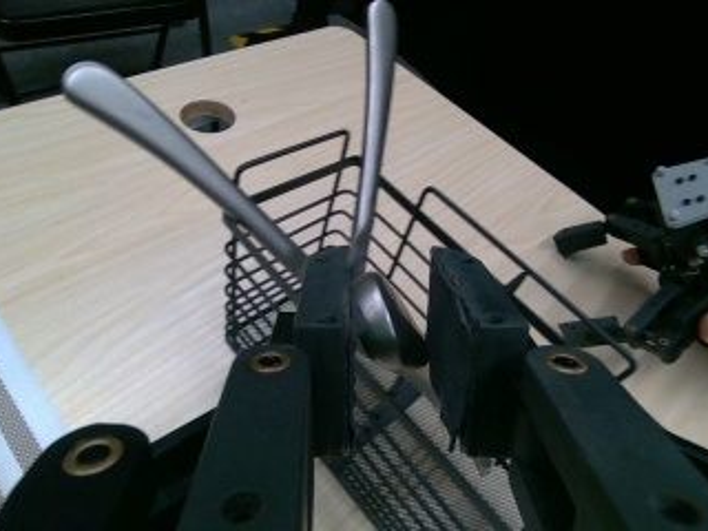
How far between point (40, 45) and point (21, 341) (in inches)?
45.31

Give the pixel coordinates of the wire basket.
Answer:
(326, 222)

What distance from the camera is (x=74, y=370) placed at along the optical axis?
0.28 m

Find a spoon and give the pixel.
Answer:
(386, 317)

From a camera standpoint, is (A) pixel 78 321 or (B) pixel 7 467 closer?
(B) pixel 7 467

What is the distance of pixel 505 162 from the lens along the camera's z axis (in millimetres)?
488

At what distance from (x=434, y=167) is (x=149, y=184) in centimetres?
25.4

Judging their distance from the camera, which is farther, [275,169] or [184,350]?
[275,169]

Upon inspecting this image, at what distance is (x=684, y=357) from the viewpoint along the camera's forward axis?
1.240ft

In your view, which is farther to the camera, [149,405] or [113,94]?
[149,405]

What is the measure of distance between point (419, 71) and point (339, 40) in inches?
40.96

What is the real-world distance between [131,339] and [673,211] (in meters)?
0.34

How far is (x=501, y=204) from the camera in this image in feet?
1.47

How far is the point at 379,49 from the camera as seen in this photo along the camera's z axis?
221mm

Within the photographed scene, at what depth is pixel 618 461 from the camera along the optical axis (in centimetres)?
5.2

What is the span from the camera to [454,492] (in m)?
0.28

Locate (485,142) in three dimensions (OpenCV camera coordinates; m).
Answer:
(0.138, -0.129, 0.504)

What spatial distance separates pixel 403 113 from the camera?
1.656 feet

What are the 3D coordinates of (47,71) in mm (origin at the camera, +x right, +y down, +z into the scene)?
(-868, -549, 1346)
